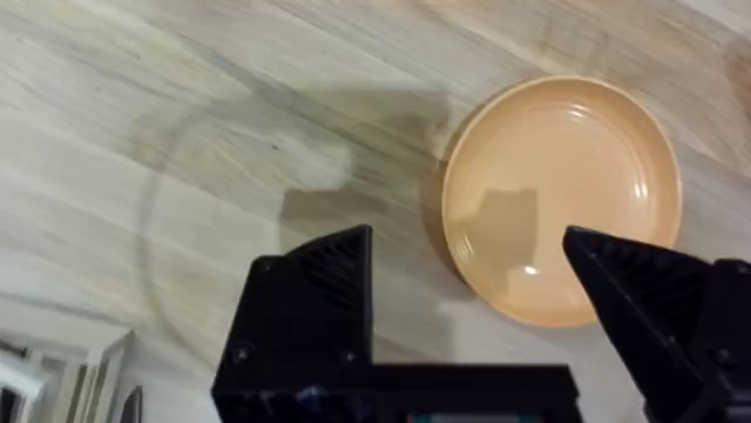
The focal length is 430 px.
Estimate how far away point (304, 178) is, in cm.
31.4
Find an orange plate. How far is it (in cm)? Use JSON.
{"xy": [561, 162], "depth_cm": 32.9}
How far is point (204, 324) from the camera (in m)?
0.310
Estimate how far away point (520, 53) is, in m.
0.324
